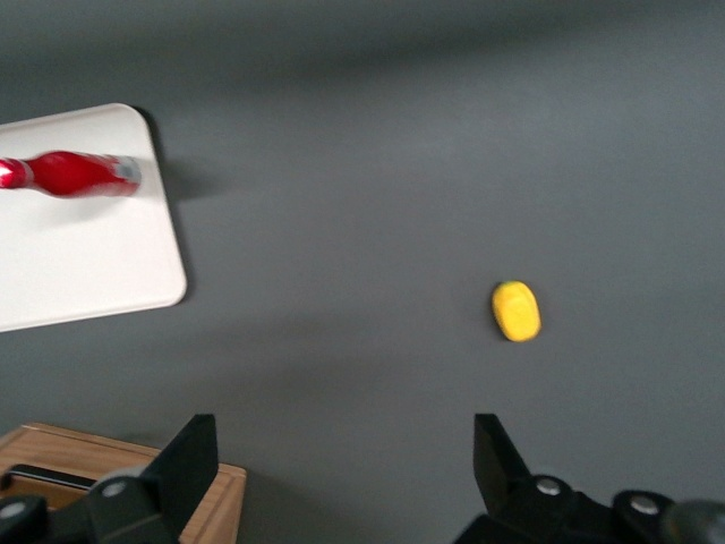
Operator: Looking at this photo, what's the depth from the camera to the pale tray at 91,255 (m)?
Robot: 0.586 meters.
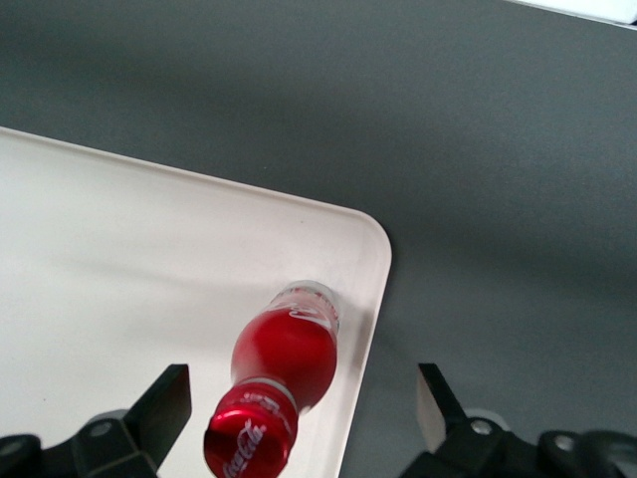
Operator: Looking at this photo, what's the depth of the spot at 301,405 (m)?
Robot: 0.165 meters.
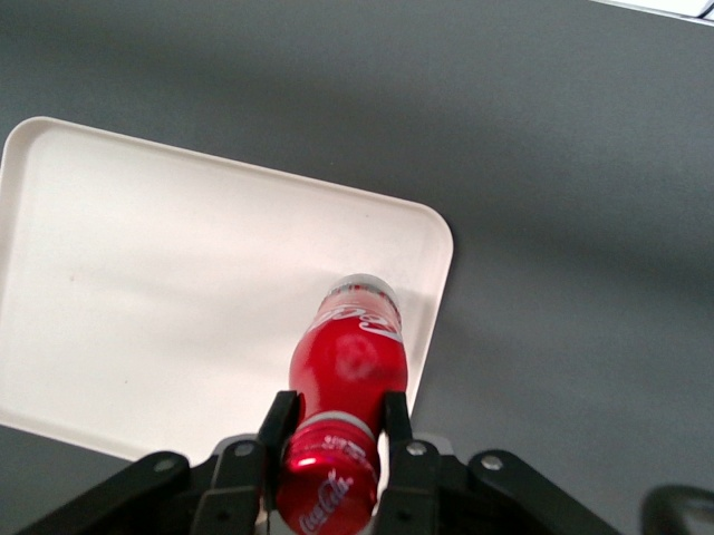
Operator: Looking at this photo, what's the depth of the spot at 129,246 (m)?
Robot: 0.357 meters.
